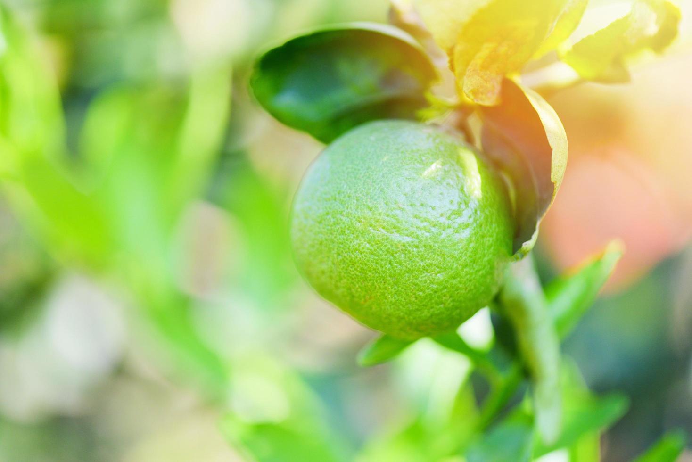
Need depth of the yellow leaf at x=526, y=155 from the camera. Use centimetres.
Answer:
19.6 centimeters.
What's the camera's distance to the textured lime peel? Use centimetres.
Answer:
19.4 centimeters, roughly.
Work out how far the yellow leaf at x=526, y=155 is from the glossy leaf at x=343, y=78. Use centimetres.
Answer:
Around 5.1 centimeters.
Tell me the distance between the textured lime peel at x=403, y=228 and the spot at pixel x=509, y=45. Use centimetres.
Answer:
I get 4.3 centimeters.
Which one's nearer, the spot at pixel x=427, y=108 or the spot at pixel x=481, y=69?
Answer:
The spot at pixel x=481, y=69 is nearer the lens.
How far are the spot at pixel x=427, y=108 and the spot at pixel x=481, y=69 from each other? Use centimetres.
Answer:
The distance is about 3.2 centimeters.
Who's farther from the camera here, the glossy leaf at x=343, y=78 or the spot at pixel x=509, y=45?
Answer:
The glossy leaf at x=343, y=78 sits farther back.
